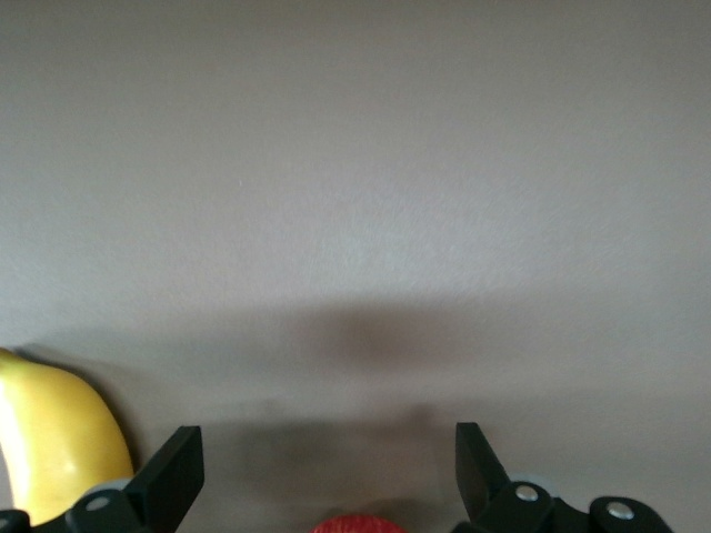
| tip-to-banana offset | Left 11.3 centimeters; down 1.1 centimeters; forward 1.2 centimeters. |
